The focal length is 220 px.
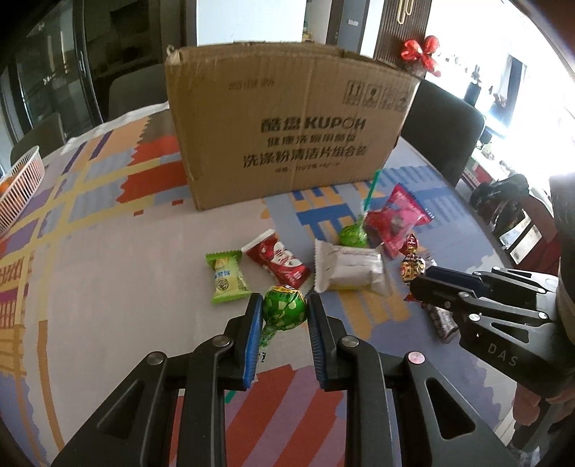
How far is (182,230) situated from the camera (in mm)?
203

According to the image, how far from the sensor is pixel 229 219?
0.215 metres

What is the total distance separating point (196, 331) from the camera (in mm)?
151

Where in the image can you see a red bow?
[422, 54]

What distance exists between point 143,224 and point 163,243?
0.041 metres

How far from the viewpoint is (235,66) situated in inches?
4.29

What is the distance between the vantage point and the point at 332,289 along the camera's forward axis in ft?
0.580

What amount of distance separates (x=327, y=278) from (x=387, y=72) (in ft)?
0.625

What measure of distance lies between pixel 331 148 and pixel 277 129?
0.064m

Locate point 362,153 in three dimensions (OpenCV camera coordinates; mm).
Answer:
(86, -100, 220)

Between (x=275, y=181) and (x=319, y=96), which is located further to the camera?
(x=275, y=181)

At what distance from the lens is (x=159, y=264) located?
7.08 inches

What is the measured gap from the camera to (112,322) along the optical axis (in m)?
0.142

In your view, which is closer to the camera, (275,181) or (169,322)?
(169,322)

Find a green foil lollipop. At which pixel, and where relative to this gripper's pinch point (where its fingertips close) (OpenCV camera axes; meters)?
[284, 305], offset (0.000, -0.004, -0.024)

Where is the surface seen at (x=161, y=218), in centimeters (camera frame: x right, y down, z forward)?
(-13.2, -2.8, 20.9)

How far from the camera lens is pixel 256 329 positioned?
0.289 ft

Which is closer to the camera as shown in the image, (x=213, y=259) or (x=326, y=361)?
(x=326, y=361)

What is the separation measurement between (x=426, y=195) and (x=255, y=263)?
261mm
